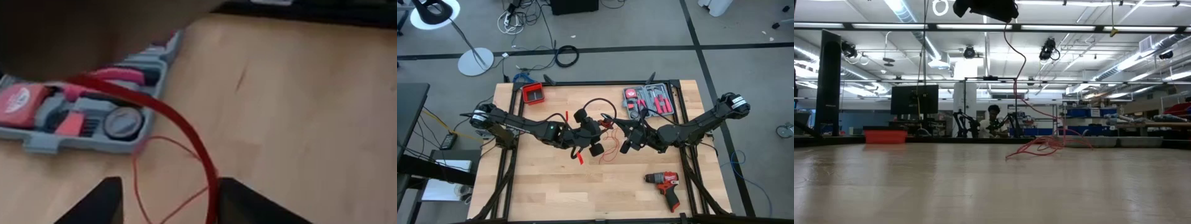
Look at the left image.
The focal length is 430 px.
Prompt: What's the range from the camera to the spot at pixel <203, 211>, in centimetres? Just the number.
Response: 37.9

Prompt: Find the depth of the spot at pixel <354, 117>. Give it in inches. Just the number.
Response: 17.1

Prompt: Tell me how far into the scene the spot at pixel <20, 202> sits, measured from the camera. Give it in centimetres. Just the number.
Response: 40.1

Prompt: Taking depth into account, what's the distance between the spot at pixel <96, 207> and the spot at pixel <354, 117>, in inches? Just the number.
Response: 15.3

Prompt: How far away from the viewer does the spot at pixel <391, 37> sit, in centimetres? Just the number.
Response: 50.5

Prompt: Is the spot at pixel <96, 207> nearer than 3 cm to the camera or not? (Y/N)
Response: N

